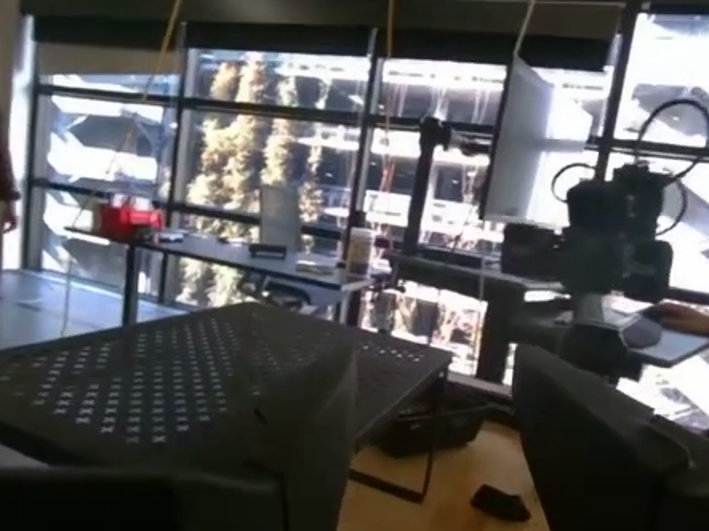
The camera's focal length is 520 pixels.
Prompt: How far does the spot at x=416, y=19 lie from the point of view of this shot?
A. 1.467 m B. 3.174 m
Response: B. 3.174 m

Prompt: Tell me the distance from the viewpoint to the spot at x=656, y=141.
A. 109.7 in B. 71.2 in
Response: A. 109.7 in

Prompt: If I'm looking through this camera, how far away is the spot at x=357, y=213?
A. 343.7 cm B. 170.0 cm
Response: A. 343.7 cm

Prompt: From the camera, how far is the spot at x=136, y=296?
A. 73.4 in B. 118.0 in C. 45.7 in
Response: B. 118.0 in

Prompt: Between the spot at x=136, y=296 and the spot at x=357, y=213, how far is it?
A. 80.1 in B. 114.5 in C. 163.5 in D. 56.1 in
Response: D. 56.1 in

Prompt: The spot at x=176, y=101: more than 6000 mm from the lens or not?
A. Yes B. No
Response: B. No

